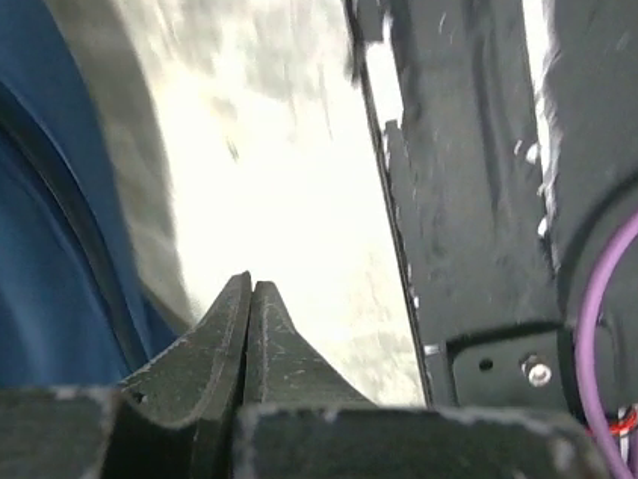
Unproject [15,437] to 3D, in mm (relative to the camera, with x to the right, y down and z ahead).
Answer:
(-17, 11, 32)

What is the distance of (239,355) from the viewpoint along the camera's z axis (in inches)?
3.76

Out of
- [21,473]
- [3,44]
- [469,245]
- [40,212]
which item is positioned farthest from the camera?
[469,245]

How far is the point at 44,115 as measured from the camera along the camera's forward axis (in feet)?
0.71

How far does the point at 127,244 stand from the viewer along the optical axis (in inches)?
9.57

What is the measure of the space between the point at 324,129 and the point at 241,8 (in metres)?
0.06

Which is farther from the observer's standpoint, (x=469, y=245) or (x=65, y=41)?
(x=469, y=245)

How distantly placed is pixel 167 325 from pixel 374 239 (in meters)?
0.10

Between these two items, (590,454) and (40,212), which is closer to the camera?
(590,454)

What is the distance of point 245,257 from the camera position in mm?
254

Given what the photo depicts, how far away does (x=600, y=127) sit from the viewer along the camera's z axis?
0.766ft

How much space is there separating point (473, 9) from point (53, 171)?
17.1 centimetres

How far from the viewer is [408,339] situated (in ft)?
0.89

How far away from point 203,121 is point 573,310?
176 mm

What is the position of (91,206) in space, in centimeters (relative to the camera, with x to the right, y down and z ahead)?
(-9.0, -1.3, 22.9)

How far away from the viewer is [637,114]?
0.762 feet

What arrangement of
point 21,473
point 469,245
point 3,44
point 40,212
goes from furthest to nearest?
point 469,245 → point 40,212 → point 3,44 → point 21,473

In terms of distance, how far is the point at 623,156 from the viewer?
238mm

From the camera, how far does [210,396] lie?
0.08 metres

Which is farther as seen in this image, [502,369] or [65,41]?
[502,369]

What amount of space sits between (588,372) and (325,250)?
128mm

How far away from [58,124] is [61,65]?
22mm

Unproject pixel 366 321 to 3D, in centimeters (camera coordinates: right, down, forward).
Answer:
(2.1, 3.6, 26.7)
